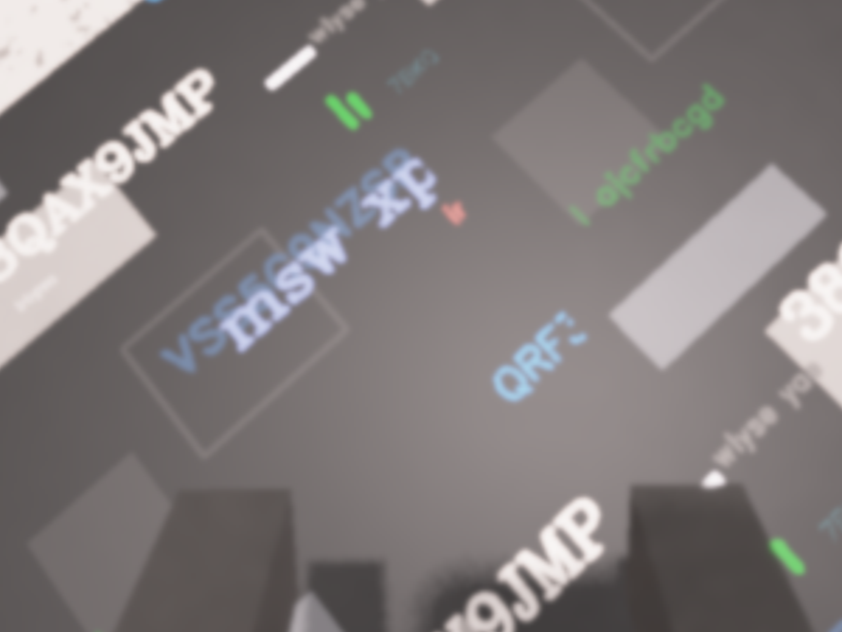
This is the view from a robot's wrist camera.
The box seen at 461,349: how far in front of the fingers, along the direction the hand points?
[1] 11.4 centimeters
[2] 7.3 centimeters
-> 2
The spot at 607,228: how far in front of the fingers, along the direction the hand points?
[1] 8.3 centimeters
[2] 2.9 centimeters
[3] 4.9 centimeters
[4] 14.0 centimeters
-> 1
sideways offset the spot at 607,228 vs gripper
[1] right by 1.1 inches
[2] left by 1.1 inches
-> 1
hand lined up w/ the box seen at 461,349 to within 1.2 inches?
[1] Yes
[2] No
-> 1
